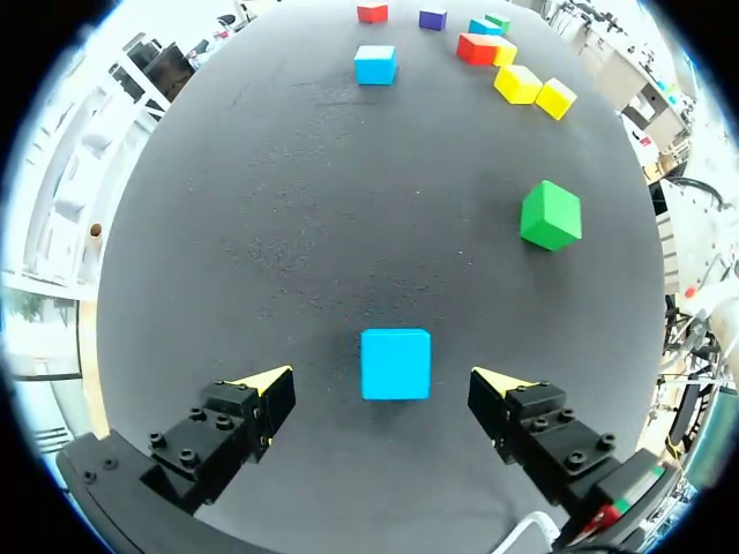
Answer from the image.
Say the green cube near <550, 212> is blown leftward. Does it drift toward the edge or the middle of the image? The middle.
If this camera image were flipped horizontally once, which side of the blue cube near <396, 354> would the green cube near <550, 212> be on: right or left? Left.
